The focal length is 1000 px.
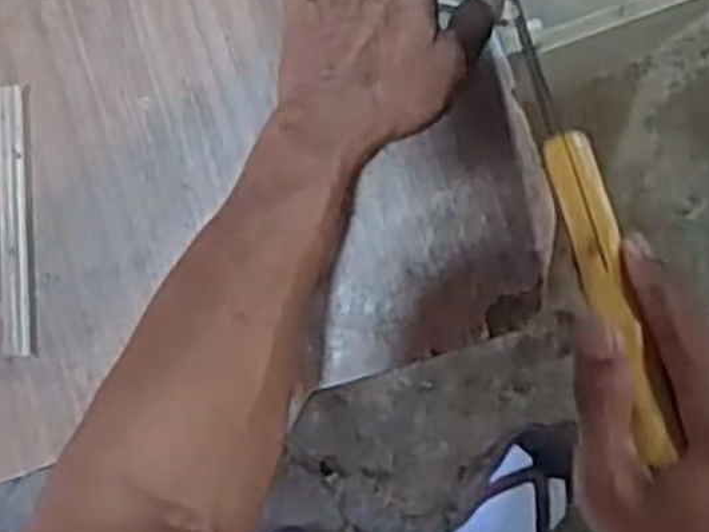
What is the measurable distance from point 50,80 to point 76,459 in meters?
0.295

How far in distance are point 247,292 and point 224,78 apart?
205mm

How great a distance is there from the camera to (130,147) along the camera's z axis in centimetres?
56.1

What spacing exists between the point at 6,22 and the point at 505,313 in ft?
1.081

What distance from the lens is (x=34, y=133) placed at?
561 millimetres

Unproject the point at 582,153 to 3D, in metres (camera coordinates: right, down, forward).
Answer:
(0.097, -0.049, 0.447)

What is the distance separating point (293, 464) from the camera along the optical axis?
129.9 cm

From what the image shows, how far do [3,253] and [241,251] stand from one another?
0.216 m

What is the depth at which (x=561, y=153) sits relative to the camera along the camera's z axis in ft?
1.471

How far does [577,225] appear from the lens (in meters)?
0.441

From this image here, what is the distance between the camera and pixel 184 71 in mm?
560

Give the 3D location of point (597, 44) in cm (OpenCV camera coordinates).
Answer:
(29.8, -27.5, 127.7)

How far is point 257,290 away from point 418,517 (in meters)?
0.955

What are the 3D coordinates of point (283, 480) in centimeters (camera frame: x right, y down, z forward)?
(-9.3, 27.3, 129.9)

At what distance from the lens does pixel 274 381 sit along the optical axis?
390 millimetres

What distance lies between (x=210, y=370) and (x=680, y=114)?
1.044 metres

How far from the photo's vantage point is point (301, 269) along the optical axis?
417 millimetres

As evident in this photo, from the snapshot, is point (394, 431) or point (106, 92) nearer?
point (106, 92)

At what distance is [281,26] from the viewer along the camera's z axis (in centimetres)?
55.1
